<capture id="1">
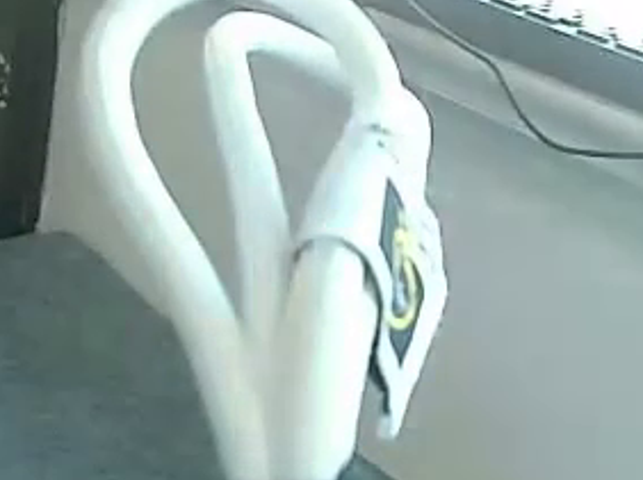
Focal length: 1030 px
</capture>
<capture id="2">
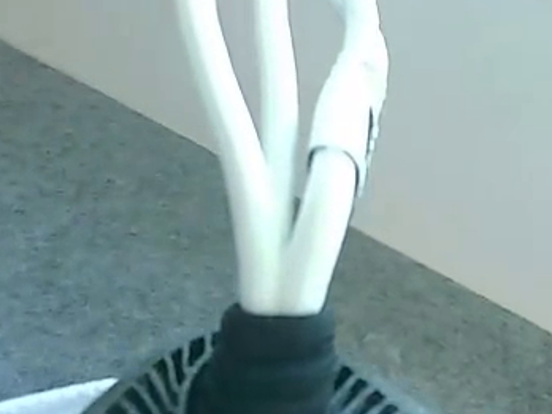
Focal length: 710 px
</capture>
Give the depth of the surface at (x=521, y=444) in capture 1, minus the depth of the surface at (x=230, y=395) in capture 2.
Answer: 46.4cm.
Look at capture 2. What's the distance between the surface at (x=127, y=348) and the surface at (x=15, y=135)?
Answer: 19.4cm.
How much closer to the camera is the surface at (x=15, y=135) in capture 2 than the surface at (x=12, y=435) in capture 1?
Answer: 10.3cm.
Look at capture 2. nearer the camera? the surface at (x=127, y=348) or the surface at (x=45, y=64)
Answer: The surface at (x=127, y=348).
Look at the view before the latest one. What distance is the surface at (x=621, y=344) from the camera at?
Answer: 51.6cm.
